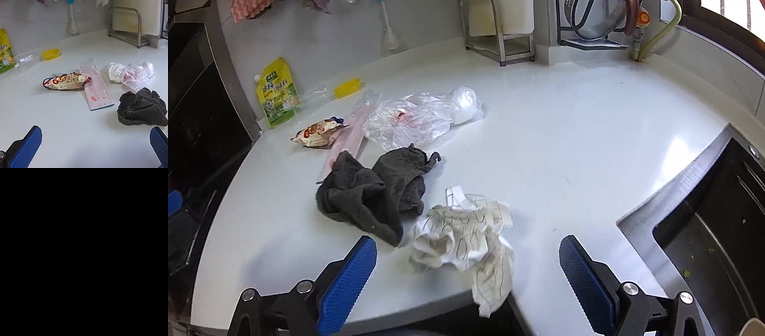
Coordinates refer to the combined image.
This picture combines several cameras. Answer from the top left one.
The width across the snack wrapper located at (65, 82) works out to 43mm.
In camera coordinates, the pink flat packet located at (96, 85) has a depth of 342mm.
The rag located at (142, 107) lies at roughly 249mm from the camera.
Between the yellow dish located at (51, 54) and the snack wrapper located at (65, 82), the one more in the foreground is the snack wrapper.
